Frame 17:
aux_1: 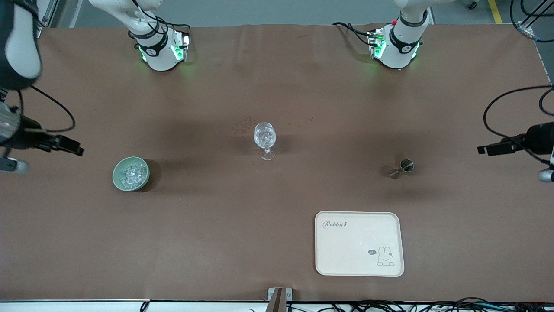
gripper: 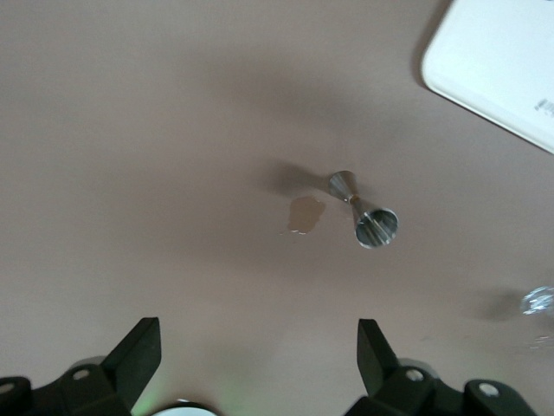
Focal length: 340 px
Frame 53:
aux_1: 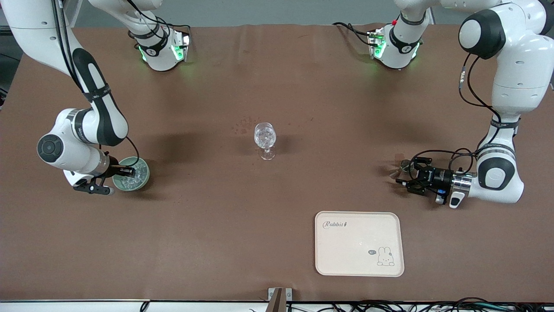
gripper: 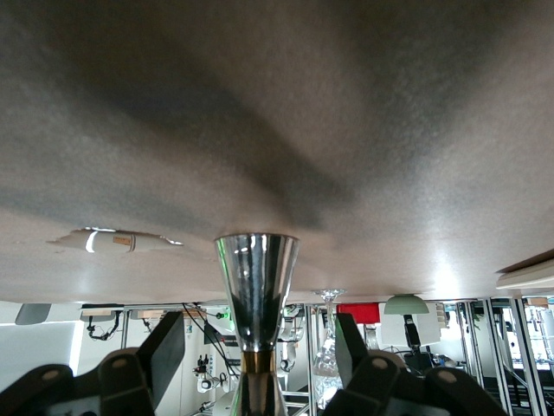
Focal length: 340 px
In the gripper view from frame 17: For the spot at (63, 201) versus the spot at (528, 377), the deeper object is the spot at (528, 377).
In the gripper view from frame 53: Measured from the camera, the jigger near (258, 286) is 14.0 centimetres away.
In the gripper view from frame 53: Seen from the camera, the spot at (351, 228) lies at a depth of 13.6 centimetres.
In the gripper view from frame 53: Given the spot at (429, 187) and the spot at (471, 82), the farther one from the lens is the spot at (429, 187).
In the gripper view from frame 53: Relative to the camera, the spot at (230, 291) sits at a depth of 14.9 centimetres.
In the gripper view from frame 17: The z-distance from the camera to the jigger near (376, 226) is 36.3 centimetres.
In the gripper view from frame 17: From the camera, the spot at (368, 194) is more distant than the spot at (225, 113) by 8.3 centimetres.
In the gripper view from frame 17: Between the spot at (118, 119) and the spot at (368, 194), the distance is 32.8 centimetres.
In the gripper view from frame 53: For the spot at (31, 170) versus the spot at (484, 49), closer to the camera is the spot at (484, 49).
